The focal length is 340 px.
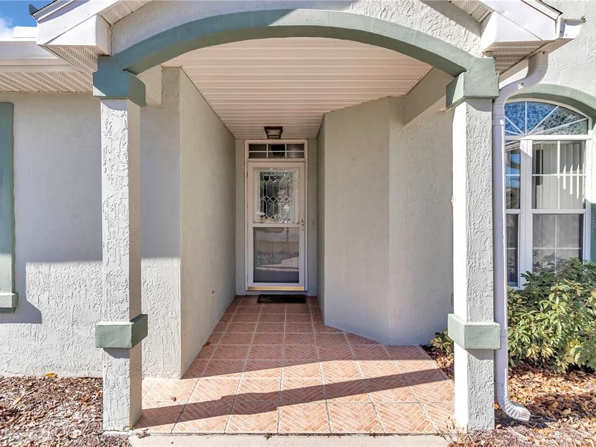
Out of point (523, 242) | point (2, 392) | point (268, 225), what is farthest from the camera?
point (268, 225)

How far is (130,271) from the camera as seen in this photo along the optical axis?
2567 millimetres

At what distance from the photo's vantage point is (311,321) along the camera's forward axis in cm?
512

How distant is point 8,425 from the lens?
2.70 metres

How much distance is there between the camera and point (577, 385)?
3.34 metres

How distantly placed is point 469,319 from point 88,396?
11.2ft

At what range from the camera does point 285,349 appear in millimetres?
4131

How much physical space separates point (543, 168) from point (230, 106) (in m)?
4.28

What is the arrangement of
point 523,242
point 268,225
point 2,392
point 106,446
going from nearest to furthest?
point 106,446 → point 2,392 → point 523,242 → point 268,225

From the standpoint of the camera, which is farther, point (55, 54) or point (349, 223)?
point (349, 223)

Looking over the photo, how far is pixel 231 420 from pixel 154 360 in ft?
3.83

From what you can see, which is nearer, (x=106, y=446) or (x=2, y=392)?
(x=106, y=446)

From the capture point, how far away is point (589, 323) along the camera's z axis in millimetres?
3504

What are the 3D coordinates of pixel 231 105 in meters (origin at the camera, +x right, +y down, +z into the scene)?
(-0.90, -1.58, 4.50)

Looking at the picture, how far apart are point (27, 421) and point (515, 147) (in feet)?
19.9

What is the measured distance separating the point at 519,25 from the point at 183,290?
3596 mm

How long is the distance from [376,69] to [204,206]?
2.54m

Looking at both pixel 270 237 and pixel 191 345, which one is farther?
pixel 270 237

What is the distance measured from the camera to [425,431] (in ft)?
8.53

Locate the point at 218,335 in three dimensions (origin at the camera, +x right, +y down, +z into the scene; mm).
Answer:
(-1083, 1530, 4548)

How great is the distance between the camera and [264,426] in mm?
2658

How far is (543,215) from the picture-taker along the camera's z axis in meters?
4.52

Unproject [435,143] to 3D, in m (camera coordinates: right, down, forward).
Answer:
(1.73, -1.01, 4.27)
